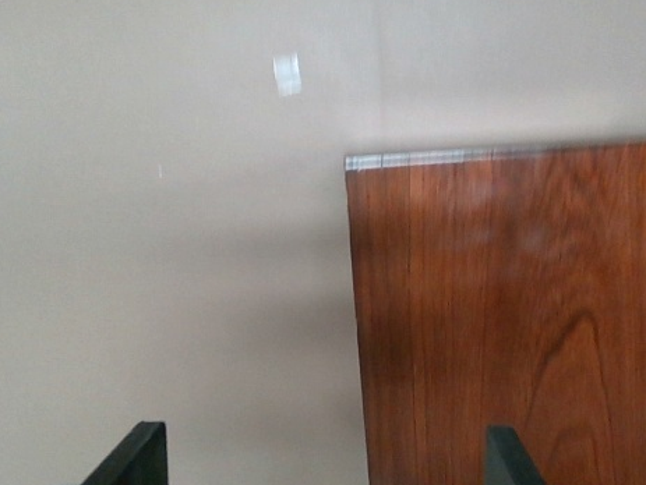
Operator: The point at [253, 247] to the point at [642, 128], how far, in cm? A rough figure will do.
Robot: ~42 cm
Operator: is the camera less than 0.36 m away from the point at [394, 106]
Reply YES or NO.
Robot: NO
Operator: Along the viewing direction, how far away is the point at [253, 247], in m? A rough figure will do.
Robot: ~0.58 m
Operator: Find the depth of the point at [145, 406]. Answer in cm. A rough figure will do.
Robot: ~63 cm
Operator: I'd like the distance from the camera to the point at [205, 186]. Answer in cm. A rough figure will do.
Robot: ~57 cm
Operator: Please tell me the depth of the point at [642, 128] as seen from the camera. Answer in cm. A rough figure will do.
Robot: ~52 cm
